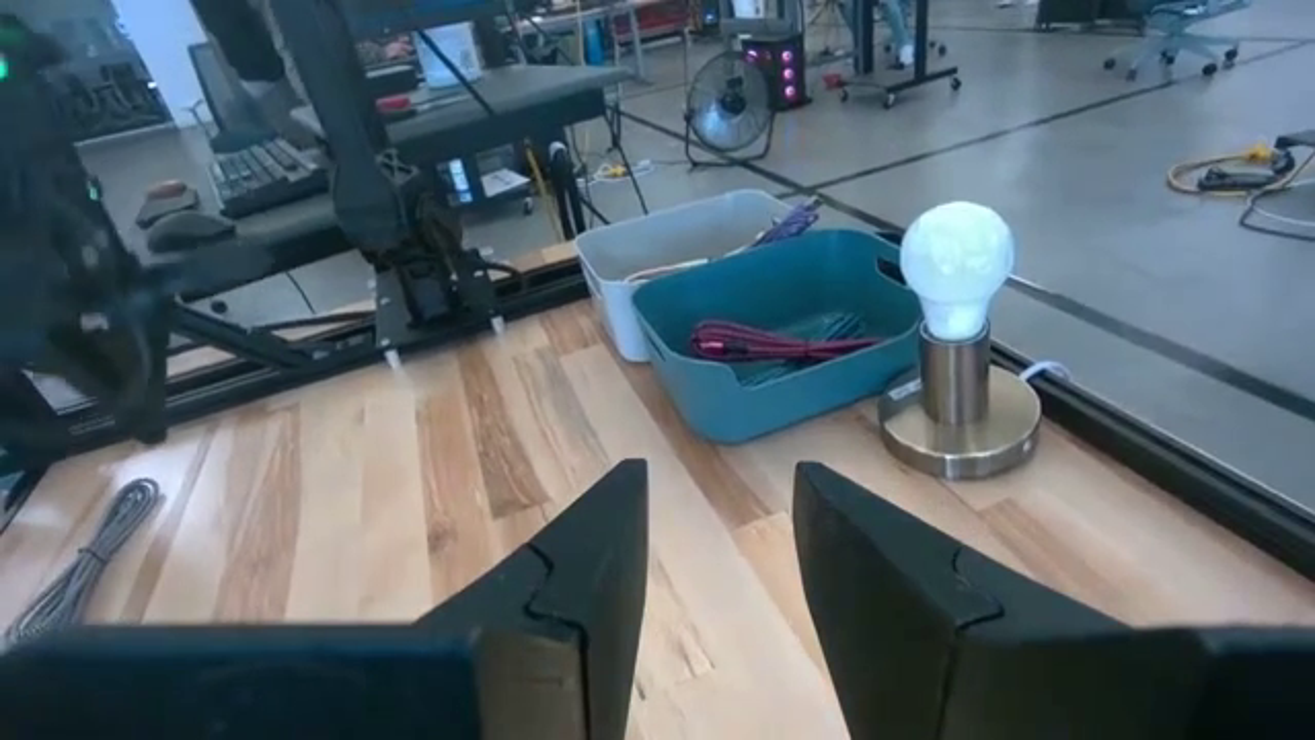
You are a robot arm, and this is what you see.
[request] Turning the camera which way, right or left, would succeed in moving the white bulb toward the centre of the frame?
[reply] right
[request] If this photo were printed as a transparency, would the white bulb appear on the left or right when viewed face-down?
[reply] left
